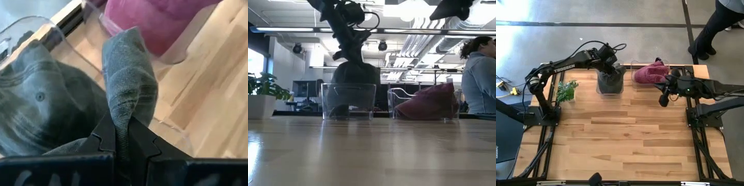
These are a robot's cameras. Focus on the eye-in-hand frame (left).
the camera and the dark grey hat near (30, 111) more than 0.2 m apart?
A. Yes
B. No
B. No

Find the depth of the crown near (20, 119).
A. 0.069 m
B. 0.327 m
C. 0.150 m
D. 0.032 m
C. 0.150 m

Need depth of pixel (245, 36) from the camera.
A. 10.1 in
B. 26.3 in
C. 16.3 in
C. 16.3 in

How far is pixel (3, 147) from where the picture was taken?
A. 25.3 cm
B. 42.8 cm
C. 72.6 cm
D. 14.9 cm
D. 14.9 cm

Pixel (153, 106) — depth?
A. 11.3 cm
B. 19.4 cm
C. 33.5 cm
A. 11.3 cm

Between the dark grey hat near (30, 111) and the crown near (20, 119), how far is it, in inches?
0.4 in

